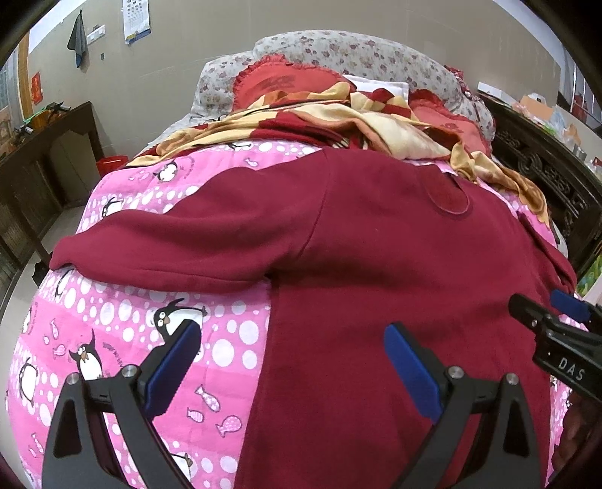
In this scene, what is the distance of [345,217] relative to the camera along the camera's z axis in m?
0.209

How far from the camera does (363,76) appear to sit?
624 millimetres

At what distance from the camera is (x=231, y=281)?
18.8cm

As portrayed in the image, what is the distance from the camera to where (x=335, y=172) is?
0.762 ft

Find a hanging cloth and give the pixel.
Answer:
(76, 39)

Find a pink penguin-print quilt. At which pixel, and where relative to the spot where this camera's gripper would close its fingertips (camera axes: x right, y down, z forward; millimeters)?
[150, 323], offset (-129, 26, 46)

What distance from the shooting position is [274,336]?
177mm

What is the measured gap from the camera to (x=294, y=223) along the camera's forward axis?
19.8cm

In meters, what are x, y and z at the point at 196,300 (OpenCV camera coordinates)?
(-0.087, 0.041, 0.199)

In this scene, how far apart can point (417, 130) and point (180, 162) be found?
1.272 feet

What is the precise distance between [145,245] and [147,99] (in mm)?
1319

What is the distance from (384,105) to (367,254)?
42.7 centimetres

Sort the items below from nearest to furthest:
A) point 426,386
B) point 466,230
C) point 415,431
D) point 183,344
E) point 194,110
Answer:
point 426,386 < point 183,344 < point 415,431 < point 466,230 < point 194,110

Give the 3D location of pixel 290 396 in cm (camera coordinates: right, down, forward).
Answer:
(0.0, 10.0, 14.4)

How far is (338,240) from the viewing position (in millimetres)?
199

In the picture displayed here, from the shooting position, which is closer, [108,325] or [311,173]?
[108,325]

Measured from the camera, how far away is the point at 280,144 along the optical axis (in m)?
0.305

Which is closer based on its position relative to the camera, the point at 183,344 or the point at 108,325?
the point at 183,344

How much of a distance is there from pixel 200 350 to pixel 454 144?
51.0 centimetres
